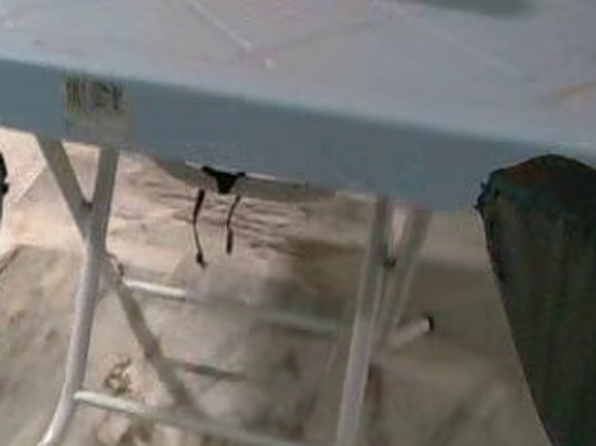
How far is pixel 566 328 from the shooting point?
0.088m

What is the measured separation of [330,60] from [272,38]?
34 mm

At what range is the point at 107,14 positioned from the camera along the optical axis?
37.7cm

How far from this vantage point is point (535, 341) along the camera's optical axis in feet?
0.313

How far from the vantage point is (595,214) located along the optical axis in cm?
8.5

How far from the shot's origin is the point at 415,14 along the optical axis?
1.403 ft

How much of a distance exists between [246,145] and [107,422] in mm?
861

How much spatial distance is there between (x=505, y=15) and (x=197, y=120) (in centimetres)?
21.0

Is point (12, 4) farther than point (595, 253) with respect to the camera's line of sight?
Yes

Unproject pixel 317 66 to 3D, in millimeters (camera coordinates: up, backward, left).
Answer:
(72, -352, -9)

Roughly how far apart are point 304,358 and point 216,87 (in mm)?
959

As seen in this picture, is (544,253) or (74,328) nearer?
(544,253)

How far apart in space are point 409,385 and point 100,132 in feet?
3.151

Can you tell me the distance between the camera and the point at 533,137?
0.327m

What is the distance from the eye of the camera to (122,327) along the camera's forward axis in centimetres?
125.1

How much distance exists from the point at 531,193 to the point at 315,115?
0.234 m

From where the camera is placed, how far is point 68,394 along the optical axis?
3.050ft

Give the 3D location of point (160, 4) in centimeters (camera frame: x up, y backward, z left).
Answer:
(11.7, -39.5, 7.3)

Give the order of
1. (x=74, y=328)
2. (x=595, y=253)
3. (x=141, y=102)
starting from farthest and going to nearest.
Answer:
(x=74, y=328) > (x=141, y=102) > (x=595, y=253)

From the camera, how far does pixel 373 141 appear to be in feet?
1.082

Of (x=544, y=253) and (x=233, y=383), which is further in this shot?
(x=233, y=383)

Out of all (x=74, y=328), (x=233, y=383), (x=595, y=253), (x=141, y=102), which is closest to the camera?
(x=595, y=253)

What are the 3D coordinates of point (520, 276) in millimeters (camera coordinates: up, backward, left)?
(-6, -99, -27)
